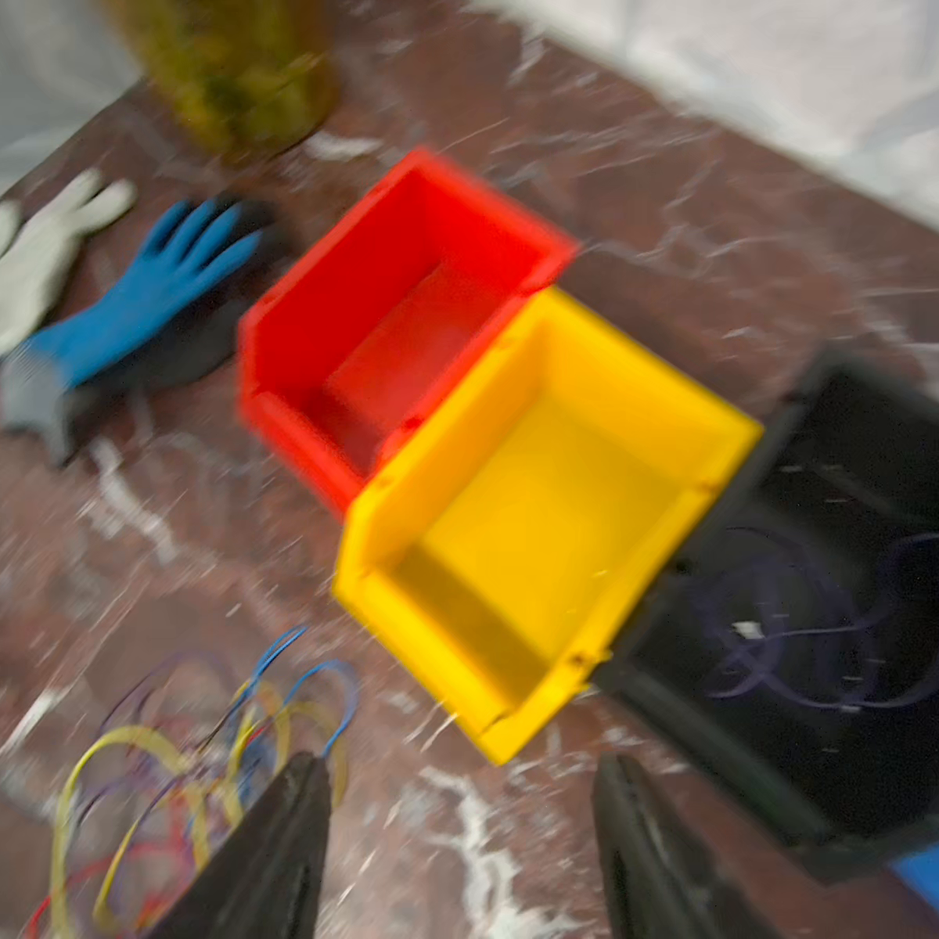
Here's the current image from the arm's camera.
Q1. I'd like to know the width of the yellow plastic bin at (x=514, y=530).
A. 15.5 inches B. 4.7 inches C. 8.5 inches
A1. B

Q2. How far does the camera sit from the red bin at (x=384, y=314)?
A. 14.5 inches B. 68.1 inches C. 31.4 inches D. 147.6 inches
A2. A

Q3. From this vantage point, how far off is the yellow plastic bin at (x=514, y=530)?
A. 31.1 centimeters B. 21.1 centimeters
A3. A

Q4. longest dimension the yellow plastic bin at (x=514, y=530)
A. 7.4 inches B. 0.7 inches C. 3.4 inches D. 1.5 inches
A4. A

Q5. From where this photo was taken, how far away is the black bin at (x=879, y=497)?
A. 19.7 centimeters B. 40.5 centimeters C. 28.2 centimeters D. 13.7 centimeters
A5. C

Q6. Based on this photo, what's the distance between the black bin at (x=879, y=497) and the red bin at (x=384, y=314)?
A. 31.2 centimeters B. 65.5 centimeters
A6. A

